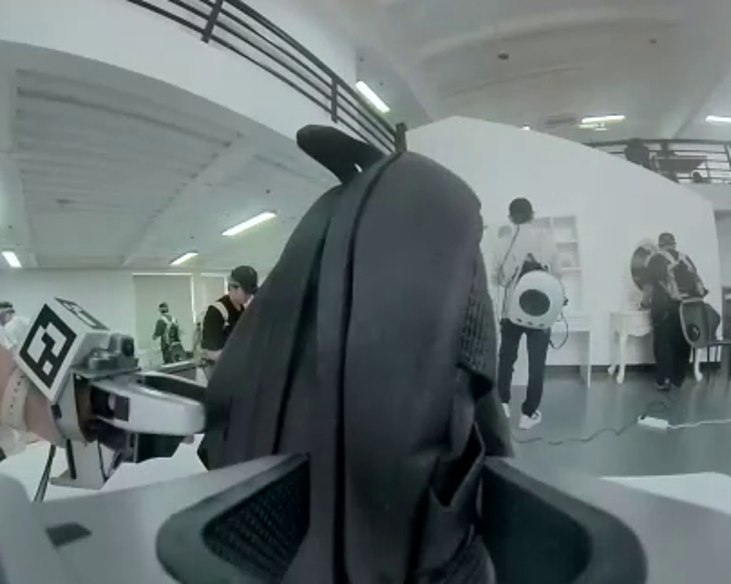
1. Please estimate how far the spot at (464,136) lies from the spot at (183,158). I need it in m. Roughly is fine.
~3.1 m
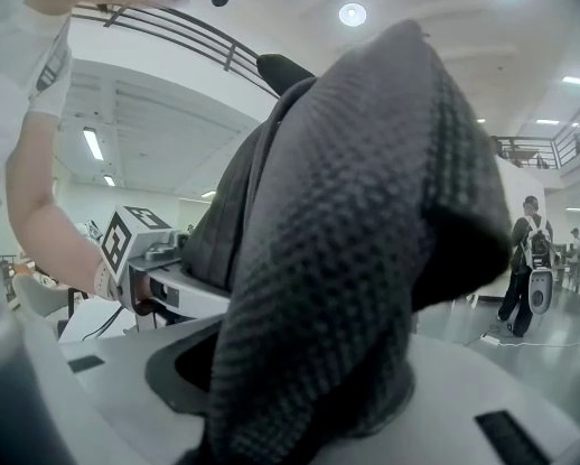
2. Please estimate how far the spot at (171,146) lies from the spot at (309,68). I need it in m. Roughly is fine.
~3.0 m
